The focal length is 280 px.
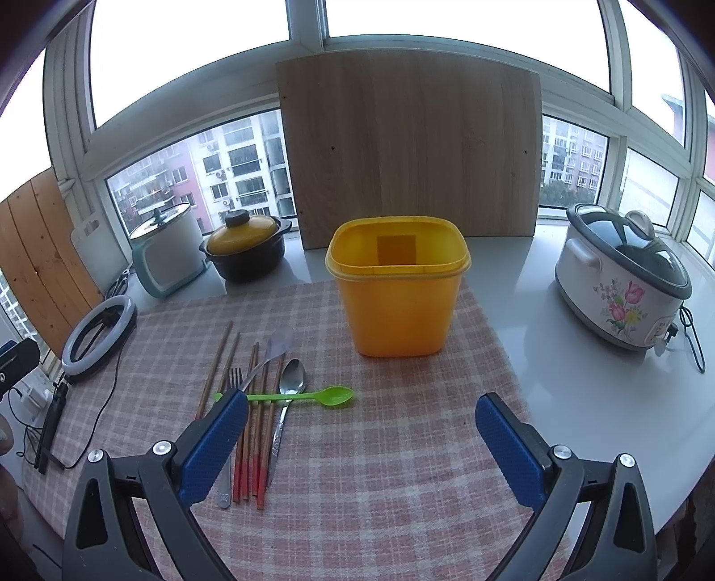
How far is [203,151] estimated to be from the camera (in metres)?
0.53

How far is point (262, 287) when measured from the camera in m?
0.49

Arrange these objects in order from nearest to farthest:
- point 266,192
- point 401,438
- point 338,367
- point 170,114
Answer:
point 401,438 < point 338,367 < point 170,114 < point 266,192

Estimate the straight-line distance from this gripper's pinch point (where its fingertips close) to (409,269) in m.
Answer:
0.14

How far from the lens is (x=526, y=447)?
66mm

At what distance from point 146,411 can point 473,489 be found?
0.43 m

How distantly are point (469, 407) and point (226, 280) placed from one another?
1.622 feet

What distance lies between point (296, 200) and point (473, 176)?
365 mm

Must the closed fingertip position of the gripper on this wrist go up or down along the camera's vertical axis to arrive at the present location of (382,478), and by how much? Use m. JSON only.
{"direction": "down", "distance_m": 0.128}

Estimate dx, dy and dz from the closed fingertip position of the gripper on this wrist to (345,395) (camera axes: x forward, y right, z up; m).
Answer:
(0.174, -0.017, -0.060)

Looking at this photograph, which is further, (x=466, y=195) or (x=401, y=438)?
(x=466, y=195)

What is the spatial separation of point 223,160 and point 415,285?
60.7cm

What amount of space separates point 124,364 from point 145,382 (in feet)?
0.31

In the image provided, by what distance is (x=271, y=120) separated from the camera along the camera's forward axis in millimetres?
500

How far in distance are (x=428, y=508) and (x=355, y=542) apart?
75mm

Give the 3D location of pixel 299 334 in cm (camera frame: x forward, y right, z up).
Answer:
(38.9, -8.6, -3.5)

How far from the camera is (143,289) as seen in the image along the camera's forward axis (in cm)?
54.6

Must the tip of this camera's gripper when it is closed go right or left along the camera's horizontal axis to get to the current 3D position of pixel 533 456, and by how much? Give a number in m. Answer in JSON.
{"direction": "right", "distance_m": 0.050}

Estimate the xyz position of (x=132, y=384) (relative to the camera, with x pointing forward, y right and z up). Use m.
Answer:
(0.330, -0.378, -0.123)

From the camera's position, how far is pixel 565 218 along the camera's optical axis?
638 millimetres

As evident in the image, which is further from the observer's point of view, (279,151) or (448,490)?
(279,151)

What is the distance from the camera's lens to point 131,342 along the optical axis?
403 mm

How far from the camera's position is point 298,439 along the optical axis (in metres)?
0.27

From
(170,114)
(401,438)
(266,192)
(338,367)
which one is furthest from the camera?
(266,192)

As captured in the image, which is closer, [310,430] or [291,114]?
[310,430]

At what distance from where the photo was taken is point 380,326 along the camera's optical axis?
30.1 cm

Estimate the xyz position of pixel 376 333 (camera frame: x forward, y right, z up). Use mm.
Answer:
(311, 20, -25)
